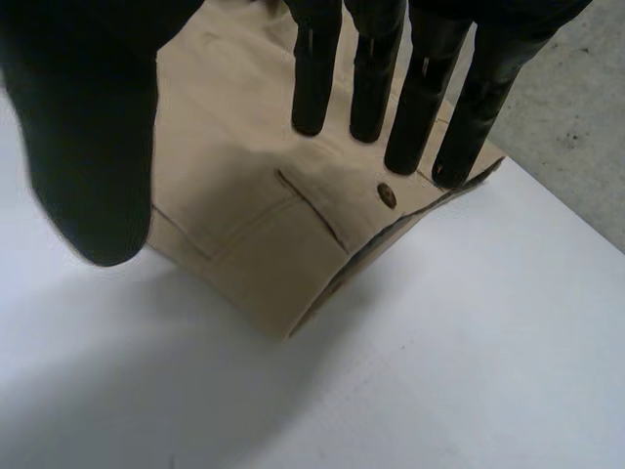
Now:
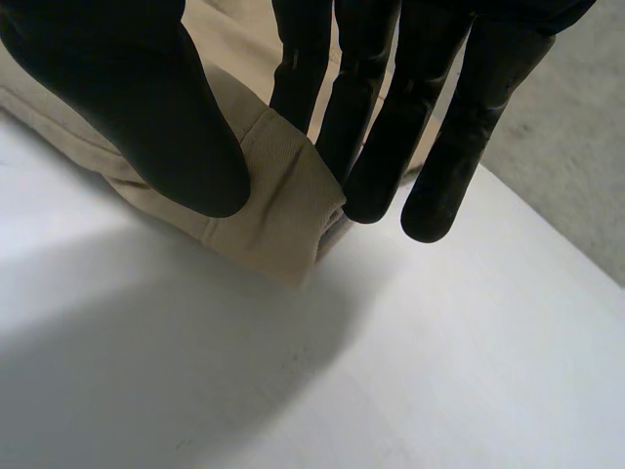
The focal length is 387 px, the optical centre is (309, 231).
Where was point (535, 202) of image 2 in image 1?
[585, 213]
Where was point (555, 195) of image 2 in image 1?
[607, 206]
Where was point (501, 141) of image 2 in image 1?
[549, 151]
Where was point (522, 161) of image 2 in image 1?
[572, 171]
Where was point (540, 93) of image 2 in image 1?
[591, 102]
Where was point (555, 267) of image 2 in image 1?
[604, 281]
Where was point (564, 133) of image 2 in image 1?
[618, 142]
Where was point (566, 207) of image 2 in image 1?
[620, 218]
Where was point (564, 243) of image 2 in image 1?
[617, 256]
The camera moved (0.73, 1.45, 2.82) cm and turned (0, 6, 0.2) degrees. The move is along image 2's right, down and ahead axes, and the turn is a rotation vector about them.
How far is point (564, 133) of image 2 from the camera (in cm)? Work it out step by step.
In image 1: (618, 142)
Lens distortion: small
Corrected for the turn = (618, 142) rotated by (0, -6, -0.2) degrees = (556, 148)
Disparity in y = 148 - 133 = 15 px
Pixels from centre = 148 - 231 = -83 px
Depth = (focal length * move down - pixels from centre * move ahead) / disparity = (387 * 1.45 - (-83) * 2.82) / 15 = (561.15 - (-234.06)) / 15 = 795.21 / 15 = 53.0 cm
